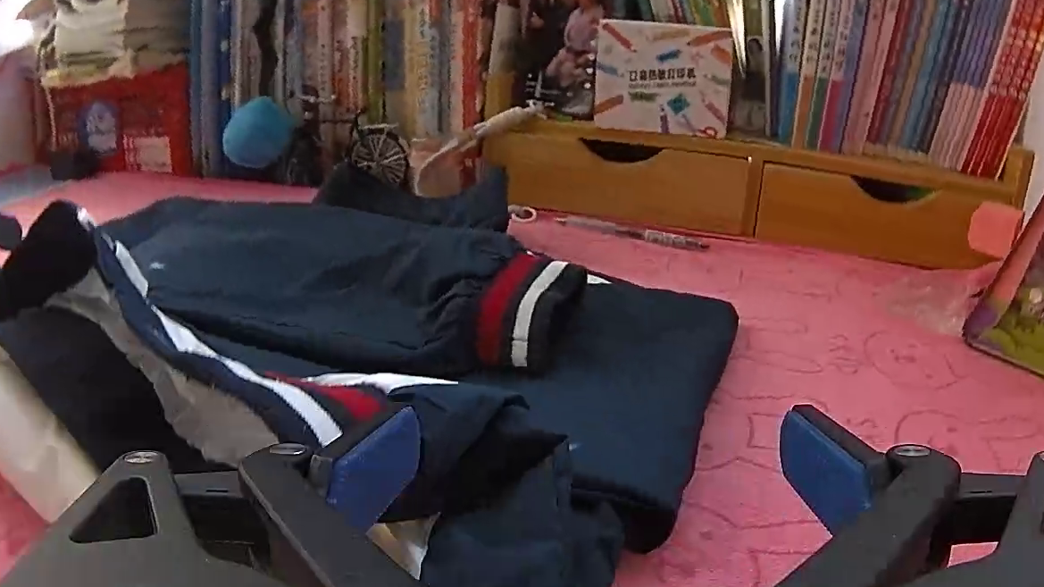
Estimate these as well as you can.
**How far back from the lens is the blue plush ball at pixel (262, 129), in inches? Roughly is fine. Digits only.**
24

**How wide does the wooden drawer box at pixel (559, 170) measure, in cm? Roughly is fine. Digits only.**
7

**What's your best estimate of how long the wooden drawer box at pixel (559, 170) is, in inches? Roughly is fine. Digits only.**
9

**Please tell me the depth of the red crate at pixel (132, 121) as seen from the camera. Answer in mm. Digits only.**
663

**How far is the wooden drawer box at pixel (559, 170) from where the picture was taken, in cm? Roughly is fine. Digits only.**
60

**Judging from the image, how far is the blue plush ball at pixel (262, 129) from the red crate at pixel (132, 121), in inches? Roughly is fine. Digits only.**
9

